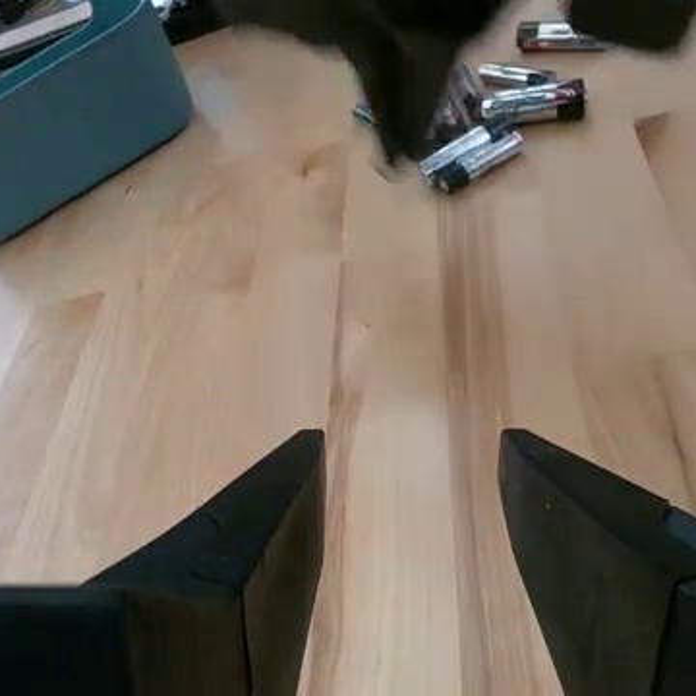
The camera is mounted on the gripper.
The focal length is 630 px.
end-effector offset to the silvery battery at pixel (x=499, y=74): right: 6.4 cm, then up: 8.2 cm, then forward: 27.2 cm
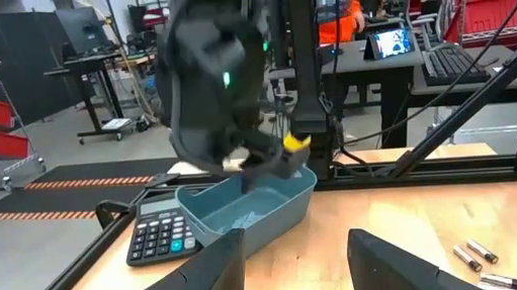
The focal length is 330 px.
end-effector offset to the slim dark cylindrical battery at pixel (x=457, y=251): right: 23.6 cm, then down: 17.6 cm, then forward: 28.2 cm
